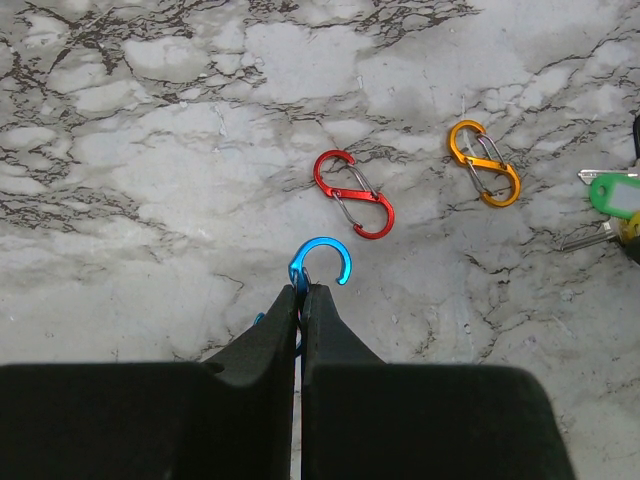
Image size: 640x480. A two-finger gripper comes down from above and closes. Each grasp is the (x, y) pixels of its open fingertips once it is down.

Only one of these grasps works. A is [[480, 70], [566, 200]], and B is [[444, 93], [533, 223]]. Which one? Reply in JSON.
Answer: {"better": "B", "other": "misses"}

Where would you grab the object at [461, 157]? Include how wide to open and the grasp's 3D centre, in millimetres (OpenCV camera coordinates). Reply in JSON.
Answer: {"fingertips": [[443, 118], [515, 214]], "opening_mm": 64, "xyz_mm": [83, -42, 207]}

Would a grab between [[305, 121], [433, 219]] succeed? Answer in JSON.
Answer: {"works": false, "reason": "slips"}

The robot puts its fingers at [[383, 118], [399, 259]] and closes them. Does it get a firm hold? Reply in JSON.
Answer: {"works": false, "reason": "slips"}

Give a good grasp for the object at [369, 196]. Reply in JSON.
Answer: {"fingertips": [[339, 124], [366, 266]]}

